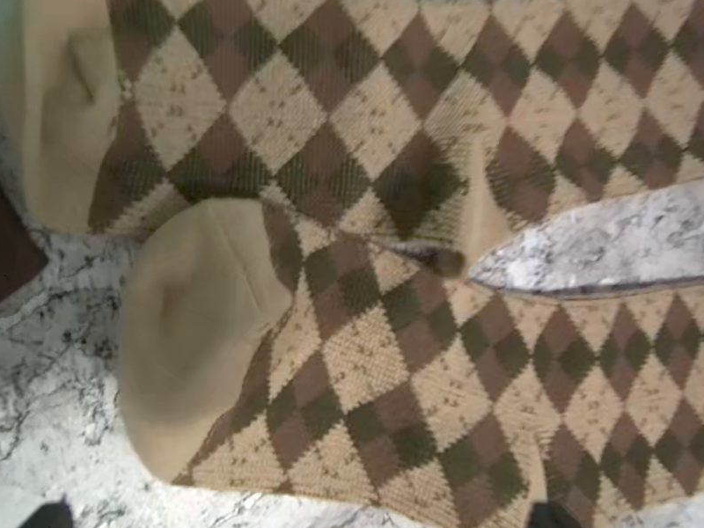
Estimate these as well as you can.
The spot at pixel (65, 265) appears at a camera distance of 15 centimetres.
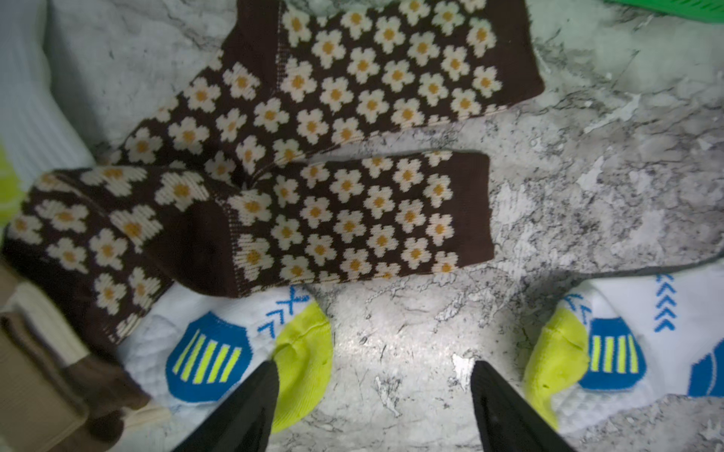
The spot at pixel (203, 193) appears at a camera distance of 13 centimetres.
